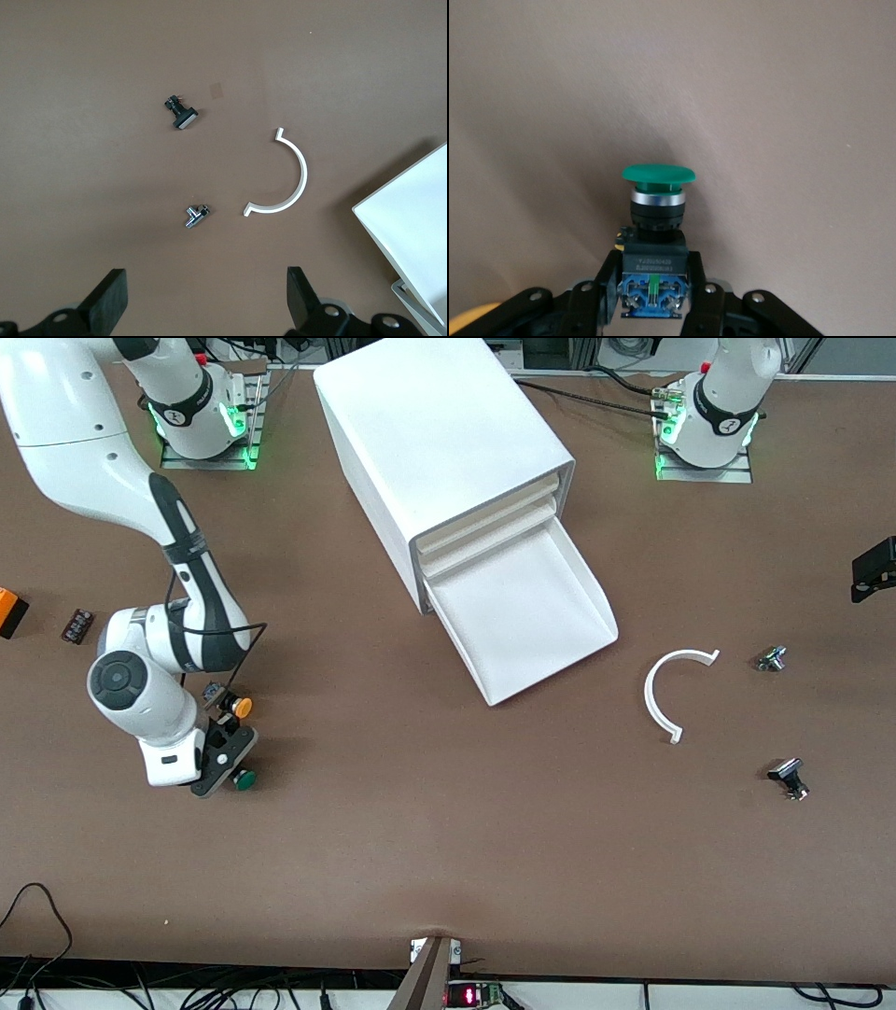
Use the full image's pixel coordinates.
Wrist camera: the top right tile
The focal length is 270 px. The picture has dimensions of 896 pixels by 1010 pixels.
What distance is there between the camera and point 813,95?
16.5cm

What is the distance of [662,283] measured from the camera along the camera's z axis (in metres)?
0.141

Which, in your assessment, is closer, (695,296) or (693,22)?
(695,296)

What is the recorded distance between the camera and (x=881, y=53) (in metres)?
0.166

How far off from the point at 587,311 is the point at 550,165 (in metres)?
0.088

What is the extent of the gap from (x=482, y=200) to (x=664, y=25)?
0.474ft

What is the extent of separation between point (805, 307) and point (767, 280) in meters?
0.034

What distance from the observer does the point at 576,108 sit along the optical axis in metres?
0.154

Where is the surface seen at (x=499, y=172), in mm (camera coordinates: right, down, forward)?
(-100, 2, 153)

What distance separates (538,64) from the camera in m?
0.150

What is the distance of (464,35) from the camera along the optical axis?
0.479 ft

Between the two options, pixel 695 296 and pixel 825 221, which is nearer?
pixel 695 296

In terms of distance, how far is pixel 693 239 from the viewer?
0.544 feet

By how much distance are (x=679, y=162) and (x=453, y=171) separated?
0.128m

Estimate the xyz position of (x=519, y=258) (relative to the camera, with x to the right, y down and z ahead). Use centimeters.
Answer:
(-9.1, 5.3, 15.8)

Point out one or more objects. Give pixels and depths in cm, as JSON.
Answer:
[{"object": "green cap", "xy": [659, 175], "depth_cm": 13.4}]

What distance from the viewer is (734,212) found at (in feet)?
0.546

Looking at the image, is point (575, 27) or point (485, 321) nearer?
point (485, 321)
